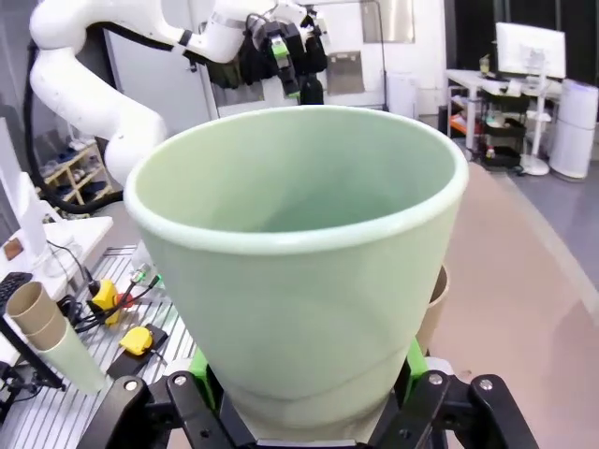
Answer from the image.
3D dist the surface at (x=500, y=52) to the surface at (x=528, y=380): 278.1 centimetres
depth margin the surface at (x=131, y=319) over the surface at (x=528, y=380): 37.8 centimetres
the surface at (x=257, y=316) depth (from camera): 6.7 centimetres
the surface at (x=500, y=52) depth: 211.8 centimetres
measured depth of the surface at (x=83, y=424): 48.1 centimetres
